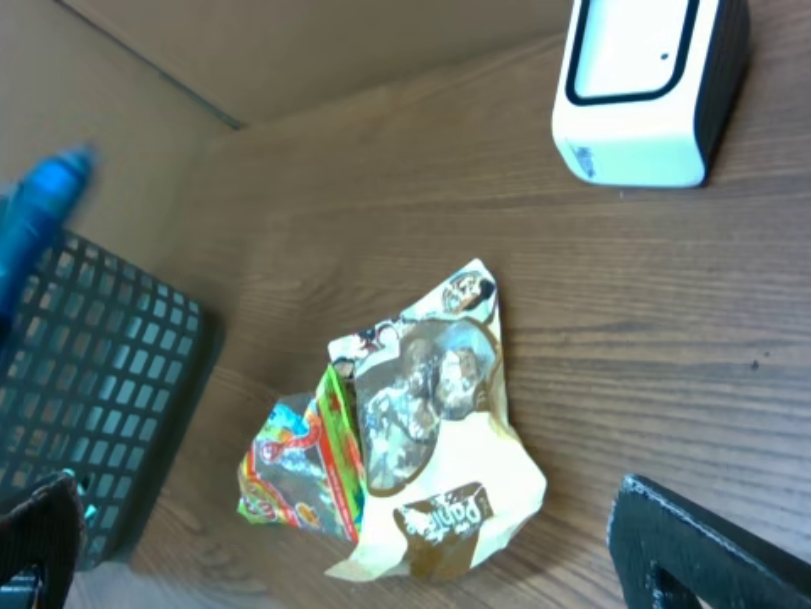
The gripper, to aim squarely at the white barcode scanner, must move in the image up.
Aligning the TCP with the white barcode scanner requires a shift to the right.
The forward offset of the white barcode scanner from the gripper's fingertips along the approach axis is 27.3 cm.
